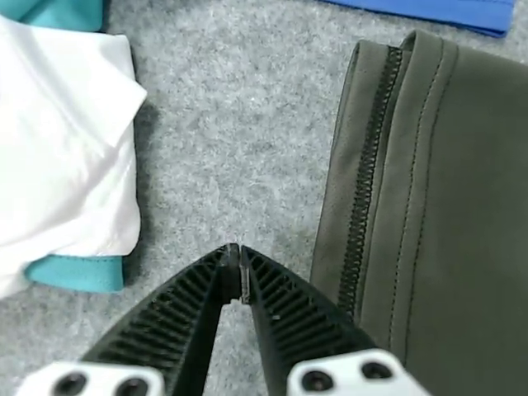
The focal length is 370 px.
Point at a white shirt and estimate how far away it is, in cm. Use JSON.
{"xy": [58, 139], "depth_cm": 13.0}
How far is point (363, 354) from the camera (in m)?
0.08
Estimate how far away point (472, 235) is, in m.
0.15
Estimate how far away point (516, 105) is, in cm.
15.0
